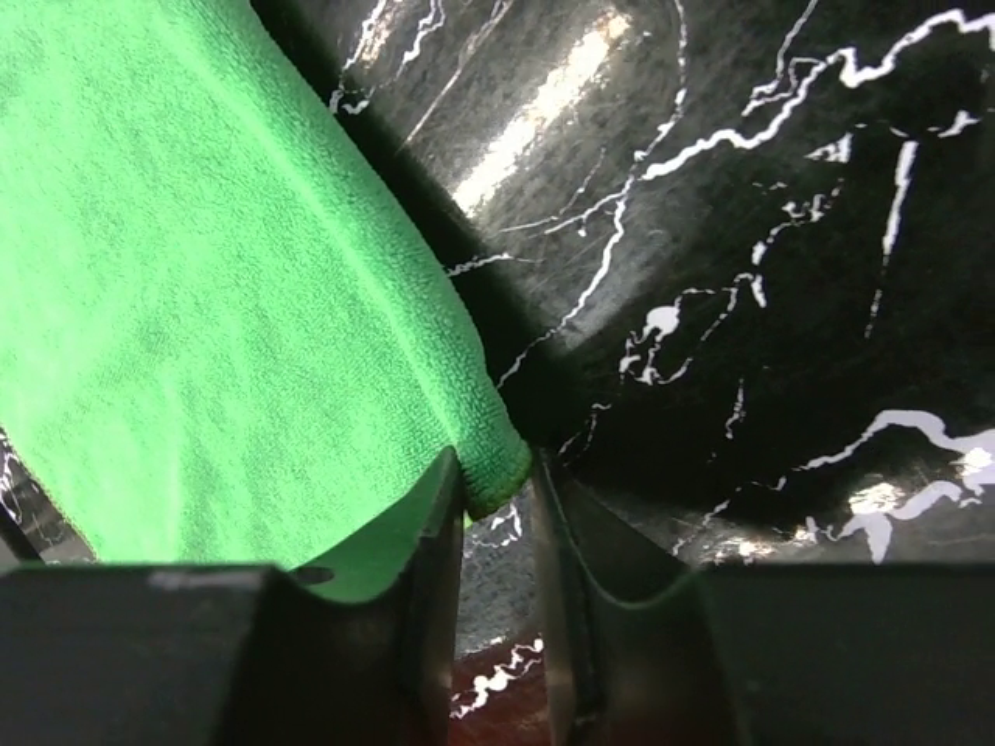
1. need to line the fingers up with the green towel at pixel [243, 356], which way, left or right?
left
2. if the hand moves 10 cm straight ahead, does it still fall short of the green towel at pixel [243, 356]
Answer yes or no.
no
